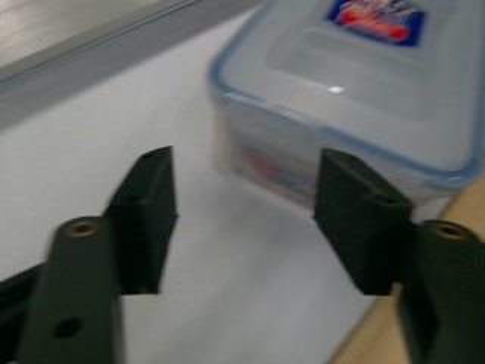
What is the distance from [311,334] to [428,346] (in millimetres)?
99

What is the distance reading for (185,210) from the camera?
0.602ft

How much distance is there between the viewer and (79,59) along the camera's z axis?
0.808 feet

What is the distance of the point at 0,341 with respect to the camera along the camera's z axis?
0.059 m

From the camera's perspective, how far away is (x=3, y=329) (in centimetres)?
6.0

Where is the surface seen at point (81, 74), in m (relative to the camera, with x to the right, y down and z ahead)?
(-0.121, -0.080, 0.237)

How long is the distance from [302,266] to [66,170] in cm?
14.6

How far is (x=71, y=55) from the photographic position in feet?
0.807

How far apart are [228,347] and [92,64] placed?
221 millimetres

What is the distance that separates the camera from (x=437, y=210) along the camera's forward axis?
20.9 centimetres

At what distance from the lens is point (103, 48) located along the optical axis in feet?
0.841

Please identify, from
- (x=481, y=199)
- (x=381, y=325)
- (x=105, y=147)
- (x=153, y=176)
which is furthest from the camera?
(x=481, y=199)

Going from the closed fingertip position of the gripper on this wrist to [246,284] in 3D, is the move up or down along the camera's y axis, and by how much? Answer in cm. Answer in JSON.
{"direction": "down", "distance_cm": 4.4}

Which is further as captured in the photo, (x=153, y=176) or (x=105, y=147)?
(x=105, y=147)

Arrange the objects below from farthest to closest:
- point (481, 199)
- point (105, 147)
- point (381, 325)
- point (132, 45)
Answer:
point (132, 45)
point (481, 199)
point (105, 147)
point (381, 325)

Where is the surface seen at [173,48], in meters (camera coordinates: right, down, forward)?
(-0.057, -0.109, 0.266)

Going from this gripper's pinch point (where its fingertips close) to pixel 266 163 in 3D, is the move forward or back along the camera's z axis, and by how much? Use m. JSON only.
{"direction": "forward", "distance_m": 0.062}

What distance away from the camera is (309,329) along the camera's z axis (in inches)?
6.10

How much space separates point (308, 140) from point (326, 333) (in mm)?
90

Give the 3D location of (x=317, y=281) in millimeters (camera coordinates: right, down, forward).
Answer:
(38, 50, 169)

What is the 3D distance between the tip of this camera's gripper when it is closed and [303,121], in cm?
4.8

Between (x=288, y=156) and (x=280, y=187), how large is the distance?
3.1 centimetres

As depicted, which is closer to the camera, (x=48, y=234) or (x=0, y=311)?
(x=0, y=311)

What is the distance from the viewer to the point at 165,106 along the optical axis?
0.228 metres

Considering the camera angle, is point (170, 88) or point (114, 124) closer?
point (114, 124)

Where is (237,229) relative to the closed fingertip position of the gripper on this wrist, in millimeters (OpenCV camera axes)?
(-7, 20, 67)

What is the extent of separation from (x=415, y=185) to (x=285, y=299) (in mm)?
78
